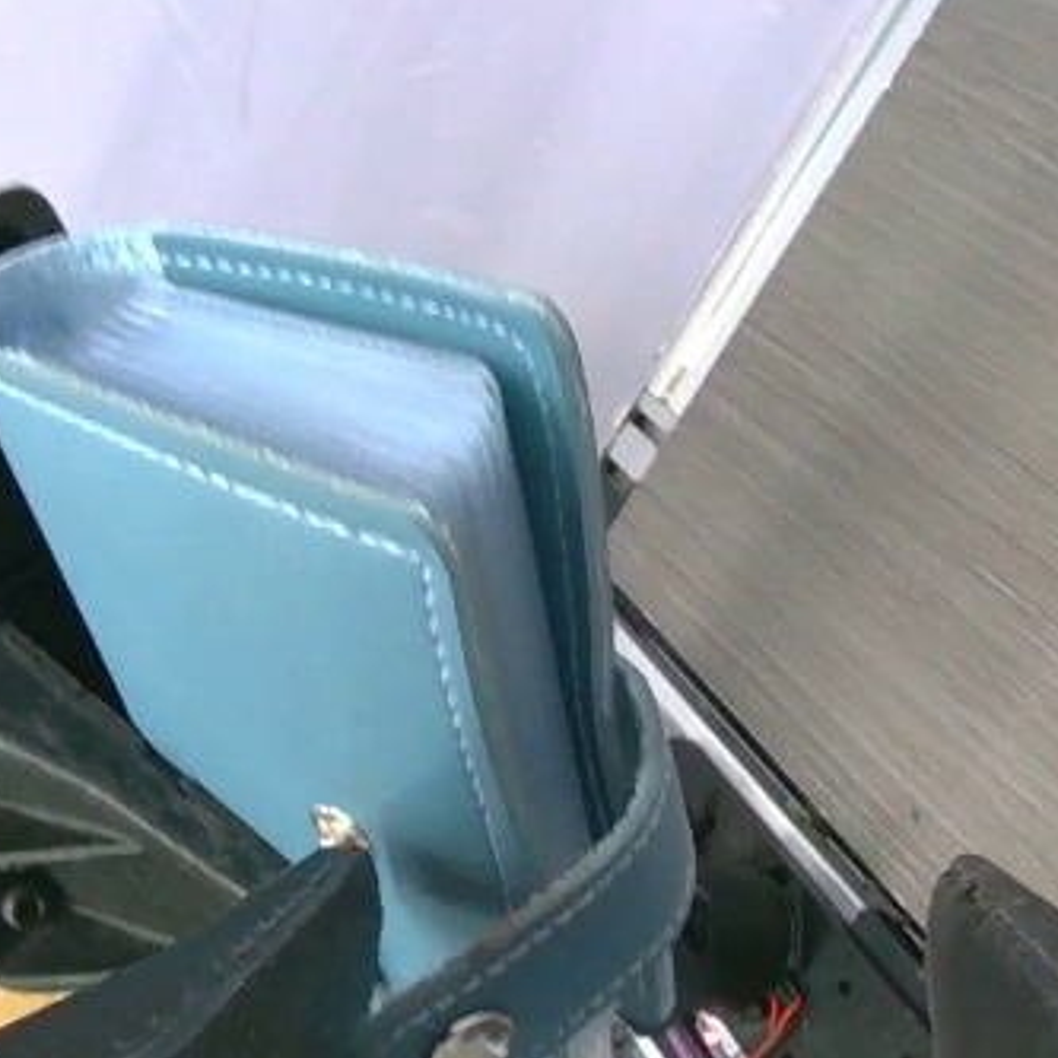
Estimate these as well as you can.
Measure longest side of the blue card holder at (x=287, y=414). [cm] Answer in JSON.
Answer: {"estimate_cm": 9.5}
